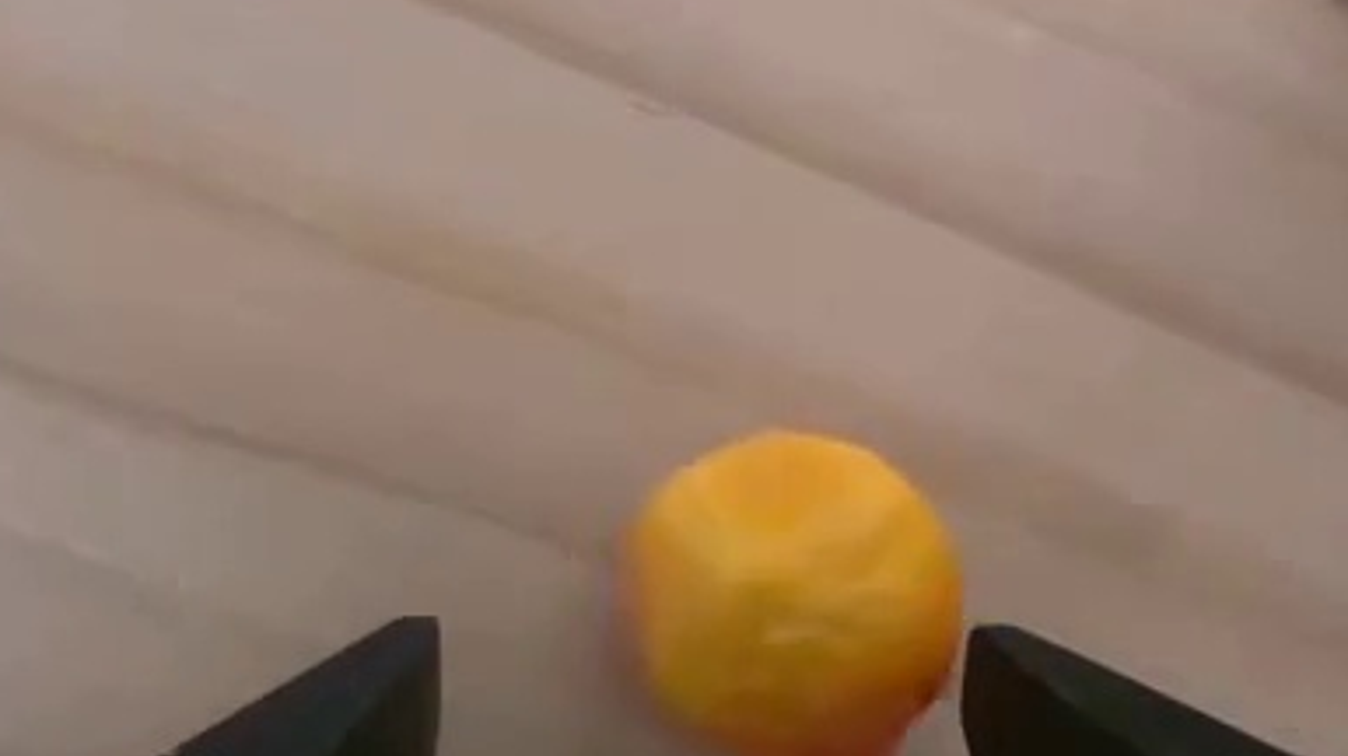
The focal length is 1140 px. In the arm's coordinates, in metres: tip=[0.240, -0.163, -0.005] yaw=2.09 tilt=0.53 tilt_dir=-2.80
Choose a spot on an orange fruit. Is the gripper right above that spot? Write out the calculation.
Orange fruit: pixel (793, 610)
Spot straight below the gripper: (729, 662)
Error right in the picture ≈ 0.002 m
Error up in the picture ≈ 0.004 m
Picture right, in the arm's axes = (cos(yaw), sin(yaw)) = (cos(2.09), sin(2.09)) = (-0.496, 0.868)
Picture up, in the arm's axes = (-sin(yaw), cos(yaw)) = (-0.868, -0.496)
Move = error right · picture right + error up · picture up = 0.002 · (-0.496, 0.868) + 0.004 · (-0.868, -0.496) = (-0.004, 0.000) m
Target = tip + move = (0.240, -0.163) + (-0.004, 0.000) = (0.236, -0.163) m
Distance to move = √((-0.004)² + 0.000²) = 0.004 m
Lined up (within 0.02 m)? 0.004 < 0.02, so yes
